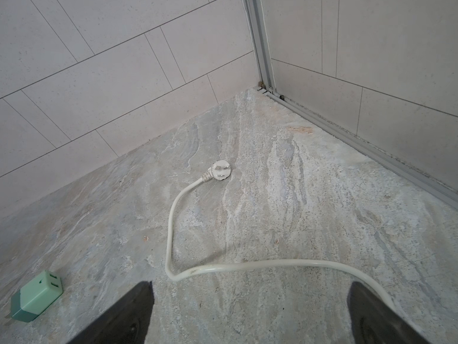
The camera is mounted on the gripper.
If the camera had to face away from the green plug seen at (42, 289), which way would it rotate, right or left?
Right

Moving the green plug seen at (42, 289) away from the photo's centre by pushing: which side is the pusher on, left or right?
Right

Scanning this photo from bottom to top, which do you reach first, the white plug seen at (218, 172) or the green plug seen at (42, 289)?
The green plug

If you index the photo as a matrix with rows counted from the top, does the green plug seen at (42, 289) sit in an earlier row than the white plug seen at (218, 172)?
No

